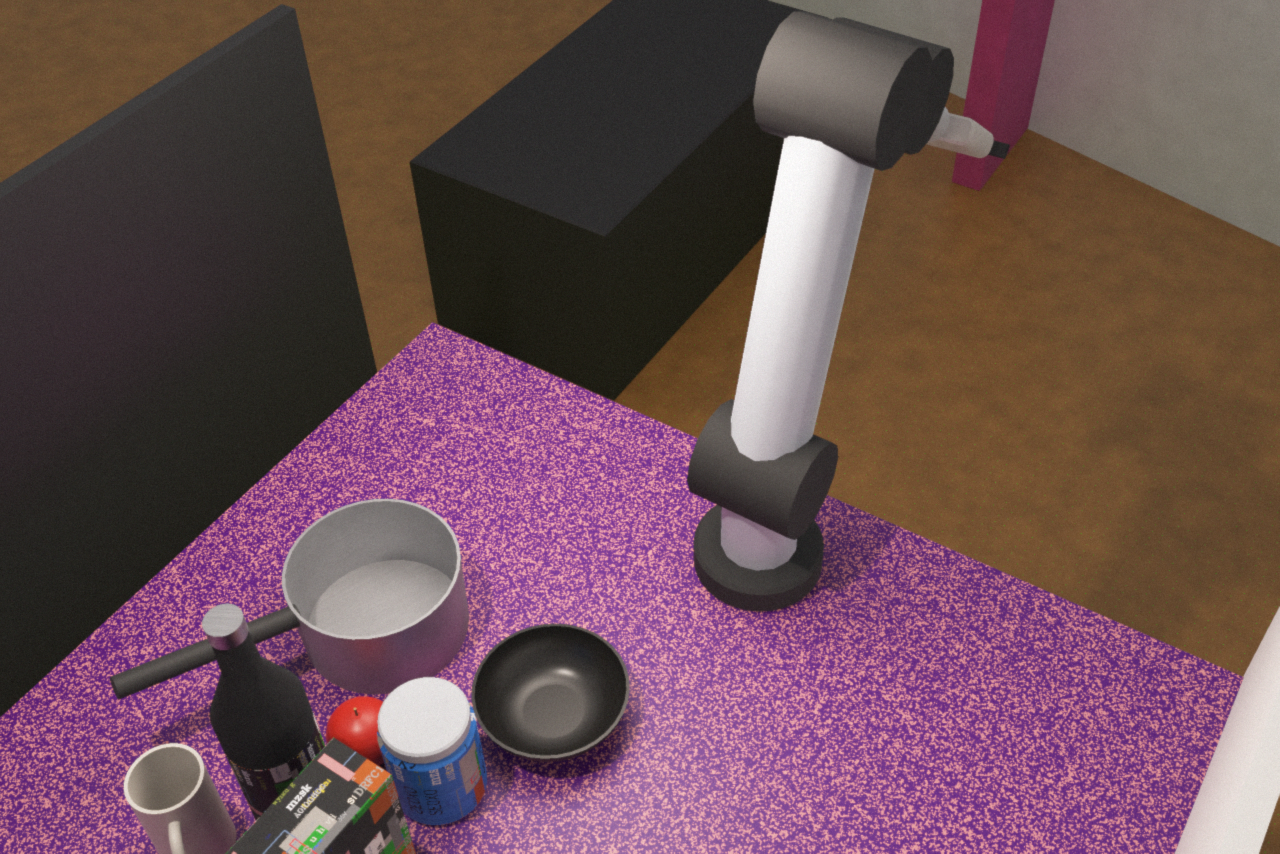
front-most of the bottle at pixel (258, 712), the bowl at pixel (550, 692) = bottle
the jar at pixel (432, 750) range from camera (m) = 1.14
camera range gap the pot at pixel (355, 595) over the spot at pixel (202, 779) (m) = 0.27
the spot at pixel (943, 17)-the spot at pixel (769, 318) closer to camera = spot at pixel (769, 318)
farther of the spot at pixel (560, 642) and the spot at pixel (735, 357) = spot at pixel (735, 357)
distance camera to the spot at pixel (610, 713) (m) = 1.28
